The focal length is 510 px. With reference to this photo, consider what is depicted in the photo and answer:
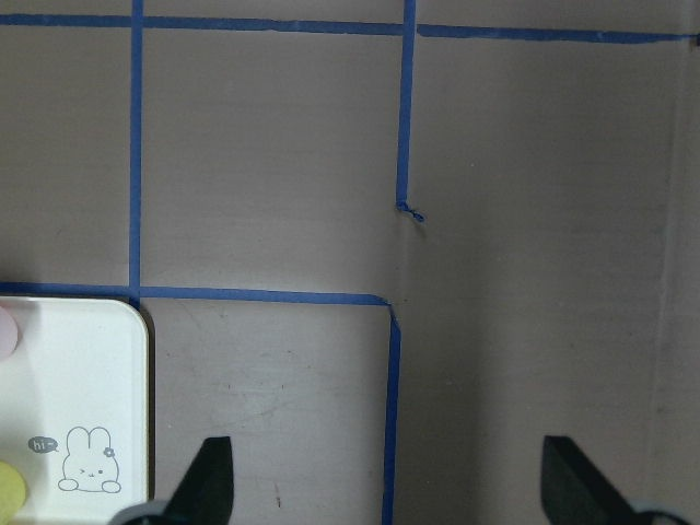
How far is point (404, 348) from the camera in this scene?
465 millimetres

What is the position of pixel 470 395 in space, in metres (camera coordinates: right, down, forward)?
(0.109, 0.120, 0.467)

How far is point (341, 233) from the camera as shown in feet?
1.505

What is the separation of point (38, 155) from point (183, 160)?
132 mm

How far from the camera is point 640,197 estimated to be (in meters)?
0.452

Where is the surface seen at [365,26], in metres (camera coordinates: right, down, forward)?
(0.012, -0.209, 0.446)

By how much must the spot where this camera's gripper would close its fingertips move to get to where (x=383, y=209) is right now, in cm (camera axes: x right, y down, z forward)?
(1.5, -10.7, 29.6)

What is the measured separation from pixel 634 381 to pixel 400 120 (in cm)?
31.9

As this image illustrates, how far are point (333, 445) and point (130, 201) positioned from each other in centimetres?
29.1

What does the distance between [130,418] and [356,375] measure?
8.39 inches

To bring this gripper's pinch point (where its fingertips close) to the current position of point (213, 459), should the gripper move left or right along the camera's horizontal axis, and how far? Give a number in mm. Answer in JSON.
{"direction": "left", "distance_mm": 48}

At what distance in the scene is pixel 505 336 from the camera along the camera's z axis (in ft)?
1.518

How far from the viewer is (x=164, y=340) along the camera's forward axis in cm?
46.8

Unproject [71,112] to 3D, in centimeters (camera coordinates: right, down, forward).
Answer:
(-25.2, -13.7, 45.5)

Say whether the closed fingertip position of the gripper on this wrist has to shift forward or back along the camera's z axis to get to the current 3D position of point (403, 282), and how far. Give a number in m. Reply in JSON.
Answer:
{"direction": "forward", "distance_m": 0.301}

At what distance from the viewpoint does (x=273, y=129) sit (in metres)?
0.453

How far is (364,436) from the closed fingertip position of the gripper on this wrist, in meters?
0.327

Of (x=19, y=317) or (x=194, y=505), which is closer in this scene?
(x=194, y=505)

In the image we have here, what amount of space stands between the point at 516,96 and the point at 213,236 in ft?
0.977

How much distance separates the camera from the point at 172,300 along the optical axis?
46.5 centimetres

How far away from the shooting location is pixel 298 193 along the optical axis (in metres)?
0.457

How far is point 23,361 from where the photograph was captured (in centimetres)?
46.9

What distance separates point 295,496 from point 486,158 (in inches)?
14.06

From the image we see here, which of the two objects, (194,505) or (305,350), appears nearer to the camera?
(194,505)

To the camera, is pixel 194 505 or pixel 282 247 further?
pixel 282 247
